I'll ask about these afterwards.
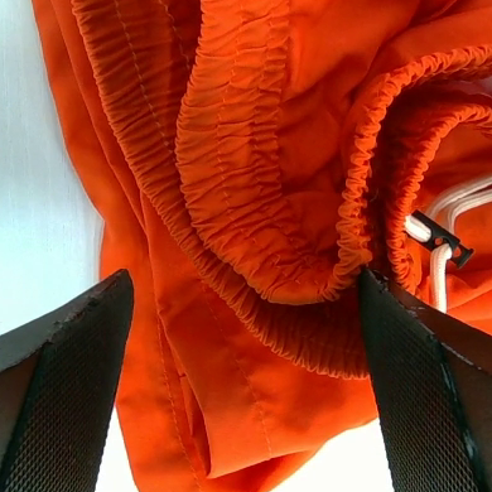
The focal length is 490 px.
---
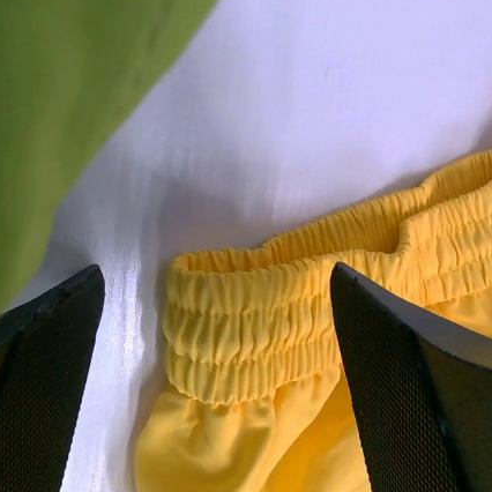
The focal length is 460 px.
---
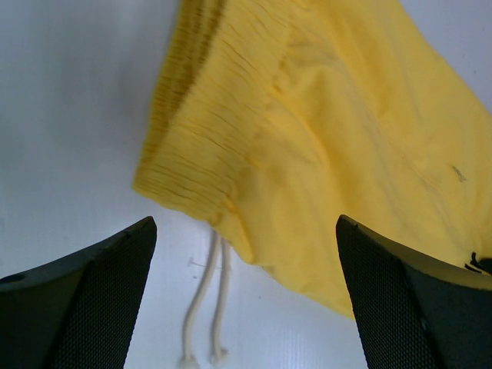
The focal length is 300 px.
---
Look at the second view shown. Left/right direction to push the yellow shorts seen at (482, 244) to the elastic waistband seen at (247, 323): left.
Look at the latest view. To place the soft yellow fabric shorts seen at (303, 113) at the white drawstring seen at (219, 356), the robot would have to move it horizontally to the left in the image.
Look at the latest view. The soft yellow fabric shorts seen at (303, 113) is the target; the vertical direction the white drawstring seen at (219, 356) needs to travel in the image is up.
